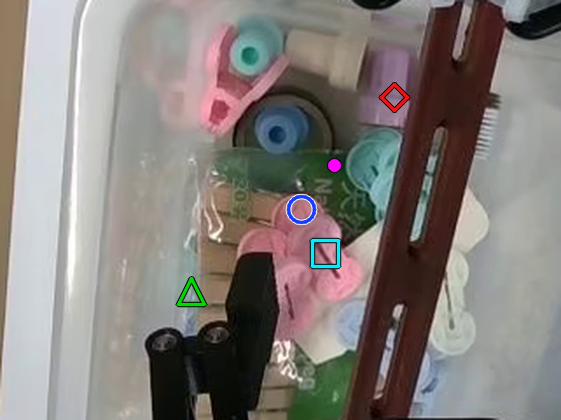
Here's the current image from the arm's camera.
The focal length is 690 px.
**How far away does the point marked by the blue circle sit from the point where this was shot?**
about 309 mm

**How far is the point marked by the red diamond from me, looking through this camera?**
about 316 mm

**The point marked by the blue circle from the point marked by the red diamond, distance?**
about 68 mm

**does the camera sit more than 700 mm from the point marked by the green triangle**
no

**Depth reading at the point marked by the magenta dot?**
about 316 mm

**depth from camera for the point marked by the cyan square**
about 314 mm

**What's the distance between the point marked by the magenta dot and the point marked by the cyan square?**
about 40 mm

